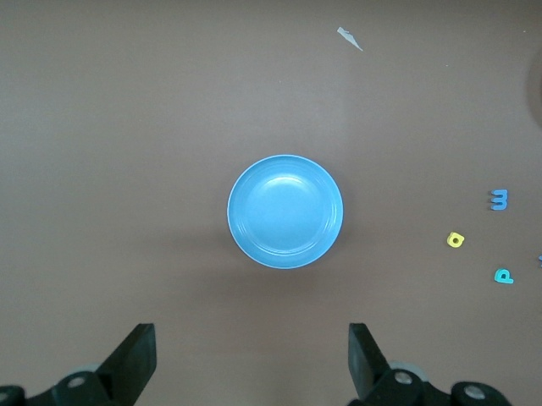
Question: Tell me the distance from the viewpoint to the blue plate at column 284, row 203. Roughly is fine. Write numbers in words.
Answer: twenty-three inches

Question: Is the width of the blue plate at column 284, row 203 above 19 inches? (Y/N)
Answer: N

